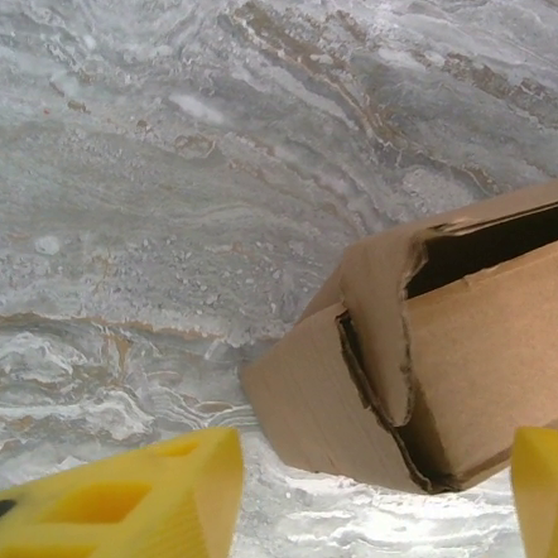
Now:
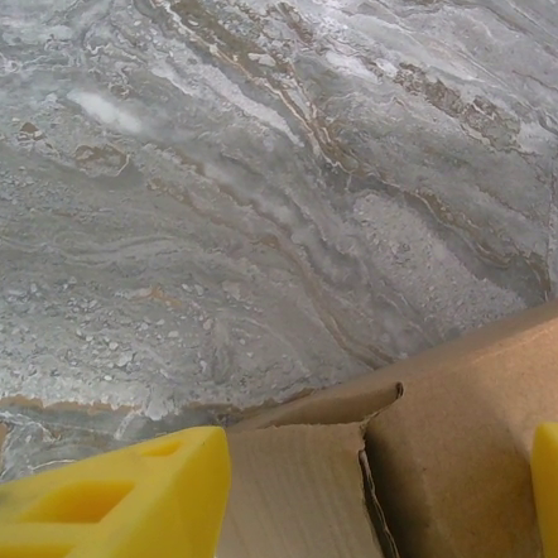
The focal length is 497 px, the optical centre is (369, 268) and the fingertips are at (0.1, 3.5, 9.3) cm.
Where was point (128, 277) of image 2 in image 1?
[214, 235]
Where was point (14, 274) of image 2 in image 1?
[132, 232]
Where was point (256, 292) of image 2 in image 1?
[317, 249]
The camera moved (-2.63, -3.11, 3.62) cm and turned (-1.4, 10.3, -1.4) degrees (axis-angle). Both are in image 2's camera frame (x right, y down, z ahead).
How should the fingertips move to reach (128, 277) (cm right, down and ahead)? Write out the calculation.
Same point in image 1: (214, 235)
Lens distortion: small
With the camera's turn undone = (214, 235) rotated by (1.4, -10.3, 1.4) degrees = (110, 214)
Parallax in y = 214 - 277 = -63 px
Pixels from centre = 214 - 268 = -54 px
Depth = (focal length * move down - pixels from centre * move ahead) / parallax = (497 * (-3.11) - (-54) * 3.62) / (-63) = (-1545.67 - (-195.48)) / (-63) = -1350.19 / (-63) = 21.4 cm
Right of the camera = (x - centre x) * depth / focal length = (128 - 369) * 21.4 / 497 = -10.4 cm
Down from the camera = (y - centre y) * depth / focal length = (277 - 268) * 21.4 / 497 = 0.4 cm
From the fingertips = (right, down, depth) - fingertips = (-10.4, 0.4, 21.4) - (0.1, 3.5, 9.3) = (-10.5, -3.1, 12.1) cm
If I closed now, would that point be between the fingertips? no
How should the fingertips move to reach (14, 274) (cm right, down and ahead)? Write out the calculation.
Same point in image 1: (132, 232)
Lens distortion: small
With the camera's turn undone = (132, 232) rotated by (1.4, -10.3, 1.4) degrees = (11, 207)
Parallax in y = 207 - 274 = -67 px
Pixels from centre = 207 - 268 = -61 px
Depth = (focal length * move down - pixels from centre * move ahead) / parallax = (497 * (-3.11) - (-61) * 3.62) / (-67) = (-1545.67 - (-220.82)) / (-67) = -1324.85 / (-67) = 19.8 cm
Right of the camera: about -14.3 cm
Down from the camera: about 0.3 cm
From the fingertips = (right, down, depth) - fingertips = (-14.3, 0.3, 19.8) - (0.1, 3.5, 9.3) = (-14.4, -3.2, 10.5) cm
If I closed now, would that point be between the fingertips? no
